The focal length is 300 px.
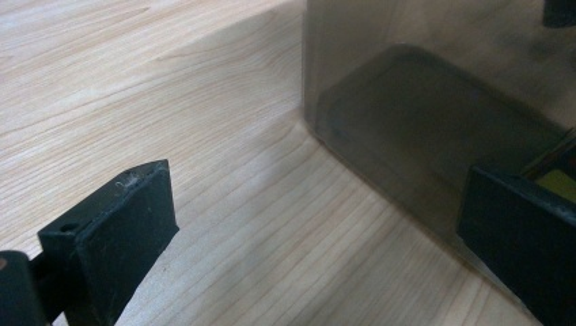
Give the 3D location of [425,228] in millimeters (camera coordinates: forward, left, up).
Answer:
(141, -66, -31)

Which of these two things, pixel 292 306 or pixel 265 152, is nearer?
pixel 292 306

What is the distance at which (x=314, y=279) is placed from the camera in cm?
12.5

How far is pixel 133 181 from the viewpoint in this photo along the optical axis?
76 mm

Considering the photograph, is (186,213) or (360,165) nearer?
(186,213)

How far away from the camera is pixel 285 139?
0.538 feet

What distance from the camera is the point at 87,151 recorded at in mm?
151

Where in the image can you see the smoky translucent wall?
(435, 116)

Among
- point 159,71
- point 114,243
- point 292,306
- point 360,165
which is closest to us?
point 114,243

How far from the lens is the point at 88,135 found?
0.16m

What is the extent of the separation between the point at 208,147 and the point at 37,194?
0.265 feet

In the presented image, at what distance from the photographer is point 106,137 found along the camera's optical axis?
0.16 metres

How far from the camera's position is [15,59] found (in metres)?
0.18

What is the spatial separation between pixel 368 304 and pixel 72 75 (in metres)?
0.21

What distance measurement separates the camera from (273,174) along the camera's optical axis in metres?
0.15

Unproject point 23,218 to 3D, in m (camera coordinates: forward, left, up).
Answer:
(0.130, 0.117, -0.024)

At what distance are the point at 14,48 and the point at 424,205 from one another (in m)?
0.26

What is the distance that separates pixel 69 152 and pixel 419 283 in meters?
0.18
